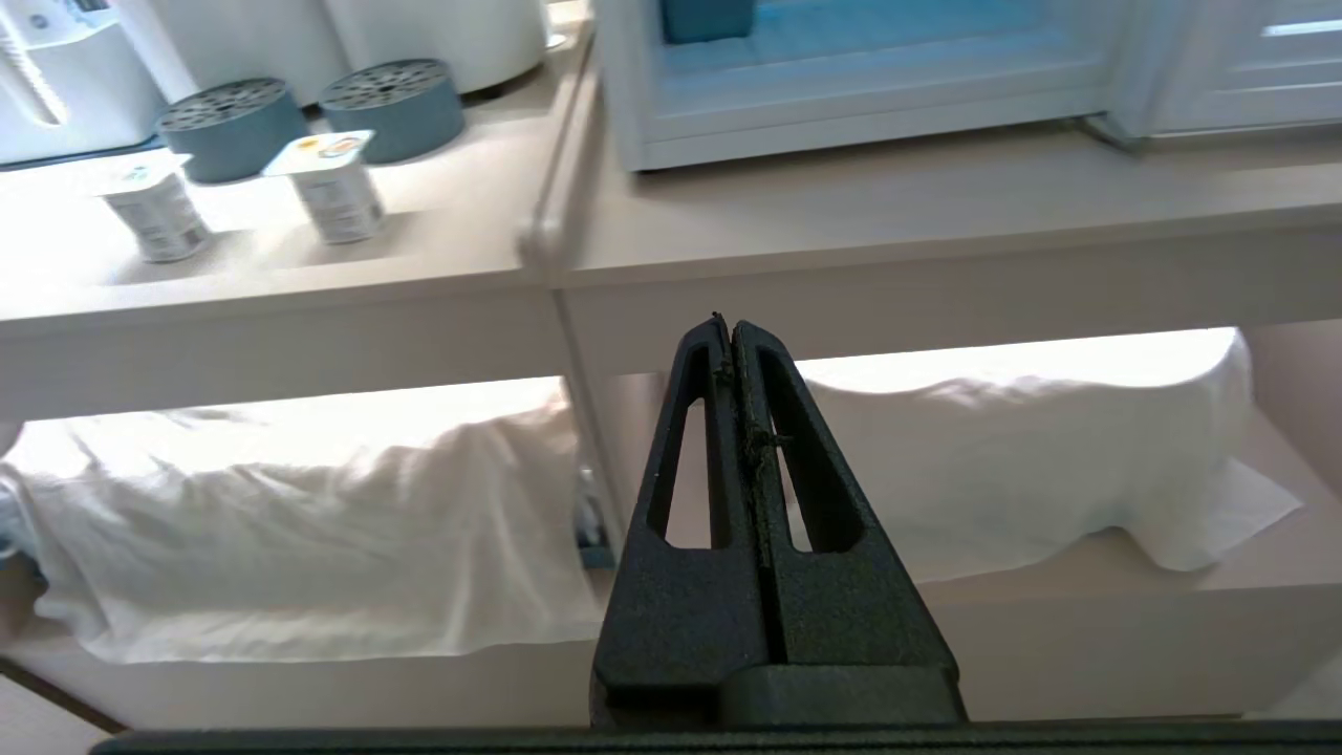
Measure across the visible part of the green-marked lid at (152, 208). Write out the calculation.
Physical size ~ 7.9 cm
Endpoints: (138, 155), (166, 261)
Size in the image = sqrt((166 - 138)**2 + (261 - 155)**2) = 110 px
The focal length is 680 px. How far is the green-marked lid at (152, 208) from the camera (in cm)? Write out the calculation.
Depth = focal length * physical size / size in the image = 680 * 7.9 / 110 = 48.8 cm
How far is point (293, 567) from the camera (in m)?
0.83
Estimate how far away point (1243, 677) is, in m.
0.92
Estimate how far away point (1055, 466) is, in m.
0.74
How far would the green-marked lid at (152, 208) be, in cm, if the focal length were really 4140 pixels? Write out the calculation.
Depth = focal length * physical size / size in the image = 4140 * 7.9 / 110 = 297.3 cm
